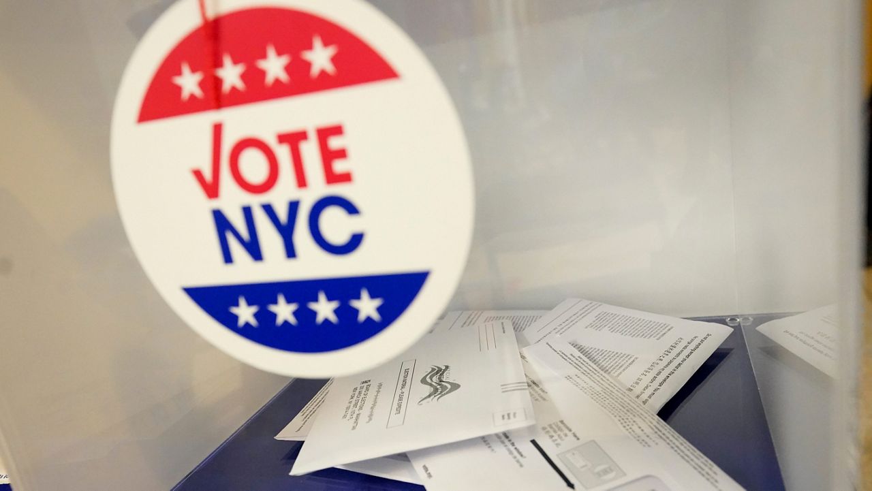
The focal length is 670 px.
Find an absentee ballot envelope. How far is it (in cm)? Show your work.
Position in the image: (423, 400)
Endpoints: (302, 445), (519, 363)
Span in the image = sqrt((519 - 302)**2 + (445 - 363)**2) = 232 px
Actual span ~ 19.0 cm
Distance = focal length * actual span / span in the image = 670 * 19.0 / 232 = 54.9 cm
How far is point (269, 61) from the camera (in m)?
0.403
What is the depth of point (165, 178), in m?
0.438
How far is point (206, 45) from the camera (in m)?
0.410
